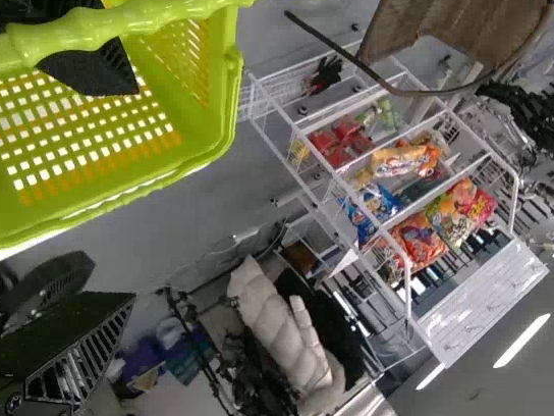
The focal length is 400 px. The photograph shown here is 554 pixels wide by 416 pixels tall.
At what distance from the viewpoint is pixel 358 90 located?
2.429m

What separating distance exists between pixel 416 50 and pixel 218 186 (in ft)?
5.305

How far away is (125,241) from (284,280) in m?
1.571

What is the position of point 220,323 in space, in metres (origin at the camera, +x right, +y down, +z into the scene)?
(-0.454, 0.927, 3.250)

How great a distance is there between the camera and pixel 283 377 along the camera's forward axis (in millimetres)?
3285

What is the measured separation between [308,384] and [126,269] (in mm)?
1689

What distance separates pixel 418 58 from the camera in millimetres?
2776

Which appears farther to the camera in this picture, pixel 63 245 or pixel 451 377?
pixel 451 377

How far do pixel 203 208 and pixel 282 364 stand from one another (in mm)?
1496

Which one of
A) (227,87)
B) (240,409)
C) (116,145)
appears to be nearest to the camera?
(227,87)

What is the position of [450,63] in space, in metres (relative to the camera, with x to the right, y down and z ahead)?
(1.394, -1.159, 3.150)

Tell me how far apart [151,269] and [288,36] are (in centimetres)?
190.4

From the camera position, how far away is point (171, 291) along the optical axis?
3364mm

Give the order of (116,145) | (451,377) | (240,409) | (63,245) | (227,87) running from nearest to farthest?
(227,87) → (116,145) → (63,245) → (240,409) → (451,377)

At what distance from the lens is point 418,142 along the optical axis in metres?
1.880

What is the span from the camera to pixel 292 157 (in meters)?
1.768

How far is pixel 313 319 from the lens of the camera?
337.5 cm

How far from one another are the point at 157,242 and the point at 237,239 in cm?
81.1

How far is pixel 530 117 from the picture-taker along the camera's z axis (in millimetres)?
3762

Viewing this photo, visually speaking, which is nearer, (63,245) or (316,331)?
(63,245)

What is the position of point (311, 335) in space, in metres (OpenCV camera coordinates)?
(0.268, 1.001, 3.175)

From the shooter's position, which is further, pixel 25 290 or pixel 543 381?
pixel 543 381

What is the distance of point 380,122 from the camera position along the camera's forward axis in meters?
1.994
